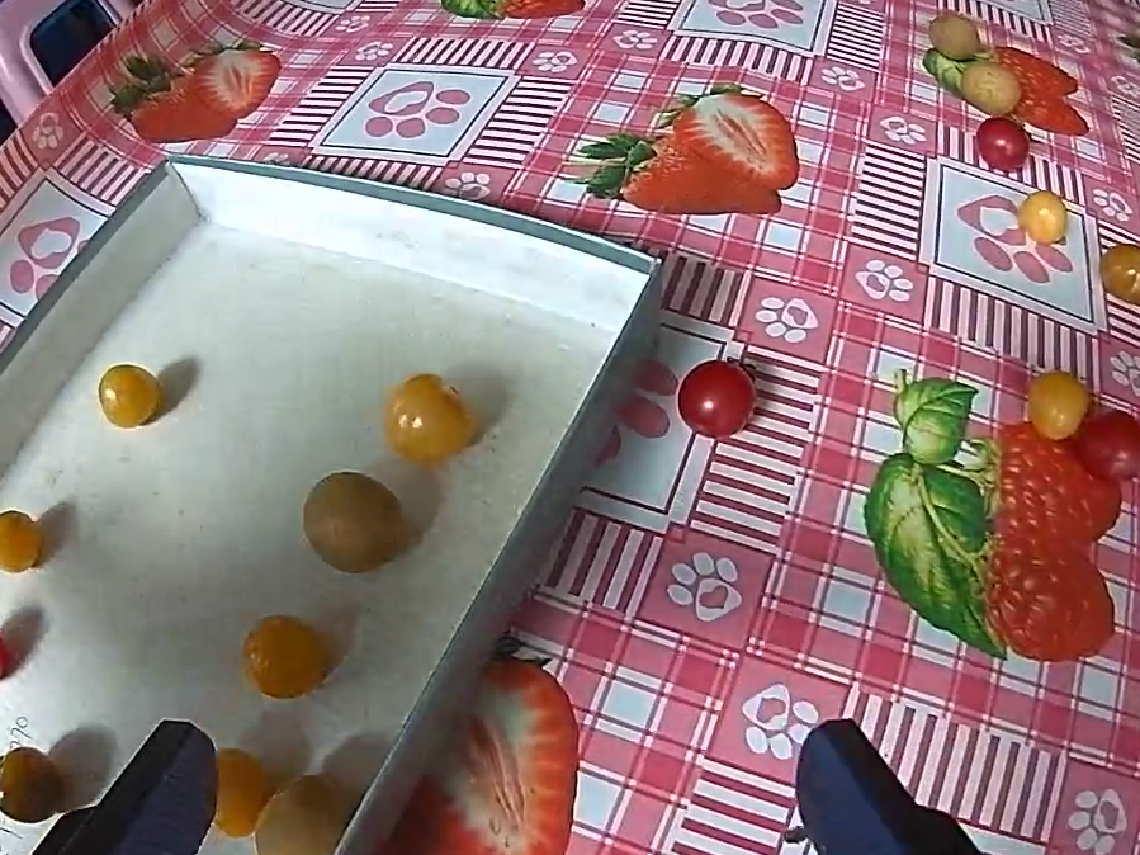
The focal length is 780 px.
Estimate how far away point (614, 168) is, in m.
0.27
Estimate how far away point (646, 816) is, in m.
0.17
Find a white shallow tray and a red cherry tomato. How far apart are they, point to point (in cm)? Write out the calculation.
White shallow tray: pixel (280, 291), depth ~ 26.2 cm
Red cherry tomato: pixel (717, 400), depth ~ 20.2 cm
Gap in the image plane ~ 14.5 cm
Depth gap = 26.2 - 20.2 = 6.0 cm
Total distance = sqrt(gap in the image plane**2 + depth gap**2) = sqrt(14.5**2 + 6.0**2) = 15.7 cm
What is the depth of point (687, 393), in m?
0.21
